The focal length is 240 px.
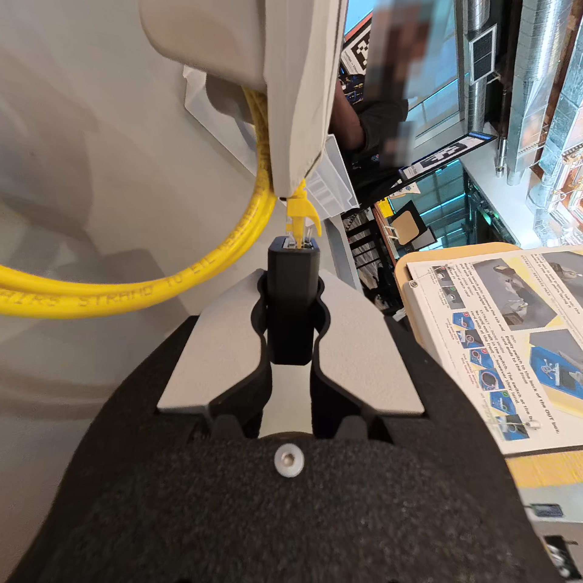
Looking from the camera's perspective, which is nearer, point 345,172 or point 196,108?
point 196,108

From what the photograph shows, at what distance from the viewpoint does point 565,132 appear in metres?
2.927

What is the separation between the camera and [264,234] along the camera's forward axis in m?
0.321

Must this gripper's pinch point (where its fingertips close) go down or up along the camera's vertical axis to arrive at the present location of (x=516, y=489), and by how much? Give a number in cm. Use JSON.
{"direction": "down", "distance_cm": 4.9}

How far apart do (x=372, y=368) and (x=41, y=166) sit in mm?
196

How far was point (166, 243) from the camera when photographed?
0.187 m

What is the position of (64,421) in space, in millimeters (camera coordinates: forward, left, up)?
(107, 99, -57)

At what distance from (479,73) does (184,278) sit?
600.9 centimetres

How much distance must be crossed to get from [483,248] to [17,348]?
574 millimetres

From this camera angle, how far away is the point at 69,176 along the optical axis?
5.71 inches

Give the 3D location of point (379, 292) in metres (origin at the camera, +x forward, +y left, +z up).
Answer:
(3.045, -1.091, -0.017)

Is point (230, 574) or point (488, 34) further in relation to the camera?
point (488, 34)

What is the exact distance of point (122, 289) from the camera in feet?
0.250

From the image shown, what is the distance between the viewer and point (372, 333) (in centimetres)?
8.5

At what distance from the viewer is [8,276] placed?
67 mm

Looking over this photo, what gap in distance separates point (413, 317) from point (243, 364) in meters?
0.373

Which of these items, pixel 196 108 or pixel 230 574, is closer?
pixel 230 574

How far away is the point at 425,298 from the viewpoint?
39.3 centimetres

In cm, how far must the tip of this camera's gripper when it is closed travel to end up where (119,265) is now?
10.6

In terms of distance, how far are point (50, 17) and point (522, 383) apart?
23.44 inches

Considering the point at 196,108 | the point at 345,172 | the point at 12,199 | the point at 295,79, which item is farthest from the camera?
the point at 345,172

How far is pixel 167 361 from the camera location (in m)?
0.074

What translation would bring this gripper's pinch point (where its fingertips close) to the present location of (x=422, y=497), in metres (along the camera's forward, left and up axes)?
(-0.098, -0.024, -0.048)

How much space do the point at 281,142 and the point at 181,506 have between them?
3.70 inches

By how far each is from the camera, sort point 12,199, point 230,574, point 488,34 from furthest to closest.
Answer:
point 488,34, point 12,199, point 230,574

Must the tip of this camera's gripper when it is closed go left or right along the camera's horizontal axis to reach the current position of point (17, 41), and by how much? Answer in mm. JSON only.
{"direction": "left", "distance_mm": 166}

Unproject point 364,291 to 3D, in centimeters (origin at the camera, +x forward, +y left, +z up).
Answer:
(317.9, -94.9, 0.2)
